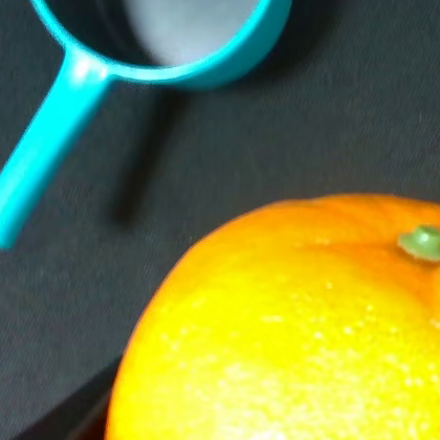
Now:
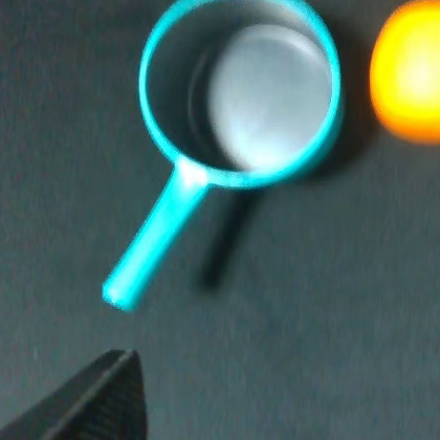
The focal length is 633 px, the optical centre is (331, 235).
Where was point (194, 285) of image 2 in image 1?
[102, 218]
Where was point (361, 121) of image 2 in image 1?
[310, 11]
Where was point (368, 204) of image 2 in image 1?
[317, 121]
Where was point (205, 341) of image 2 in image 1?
[119, 285]
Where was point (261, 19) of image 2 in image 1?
out of view
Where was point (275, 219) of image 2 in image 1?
[201, 137]
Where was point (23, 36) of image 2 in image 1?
out of view
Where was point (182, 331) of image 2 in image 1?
[90, 273]
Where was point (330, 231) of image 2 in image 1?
[270, 153]
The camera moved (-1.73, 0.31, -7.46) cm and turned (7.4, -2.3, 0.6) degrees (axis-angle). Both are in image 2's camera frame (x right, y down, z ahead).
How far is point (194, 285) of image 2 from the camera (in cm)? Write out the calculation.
Match in image 1: (102, 218)
Lens distortion: small
Corrected for the turn = (102, 218) rotated by (-7.4, 2.3, -0.6) degrees = (130, 302)
Parallax in x = 130 - 194 = -64 px
Pixels from centre = 130 - 331 = -201 px
Depth = (focal length · move right - pixels from centre · move ahead) / parallax = (633 · (-1.73) - (-201) · (-7.46)) / (-64) = (-1095.09 - 1499.46) / (-64) = -2594.55 / (-64) = 40.5 cm
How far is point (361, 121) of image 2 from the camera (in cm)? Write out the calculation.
Match in image 1: (310, 11)
Lens distortion: small
Corrected for the turn = (310, 11) rotated by (-7.4, 2.3, -0.6) degrees = (334, 100)
Parallax in x = 334 - 361 = -27 px
Pixels from centre = 334 - 331 = 3 px
Depth = (focal length · move right - pixels from centre · move ahead) / parallax = (633 · (-1.73) - 3 · (-7.46)) / (-27) = (-1095.09 - (-22.38)) / (-27) = -1072.71 / (-27) = 39.7 cm
